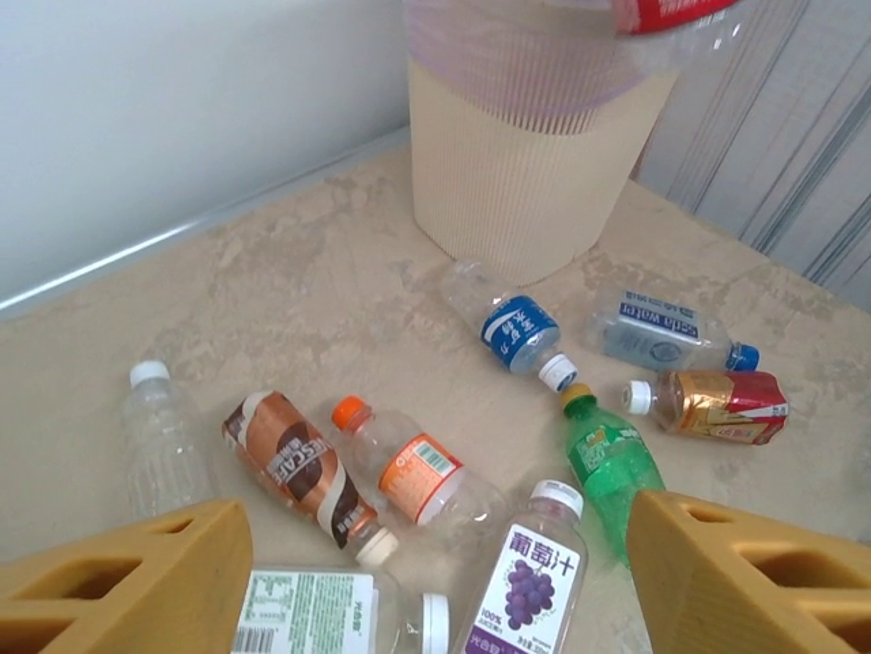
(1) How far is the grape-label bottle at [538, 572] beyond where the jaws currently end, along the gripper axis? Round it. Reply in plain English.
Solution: The forward offset of the grape-label bottle at [538, 572] from the gripper's fingertips along the tool axis is 19 centimetres.
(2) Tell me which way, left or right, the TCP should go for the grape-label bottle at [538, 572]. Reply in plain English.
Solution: Compared with the jaws, the grape-label bottle at [538, 572] is off to the right.
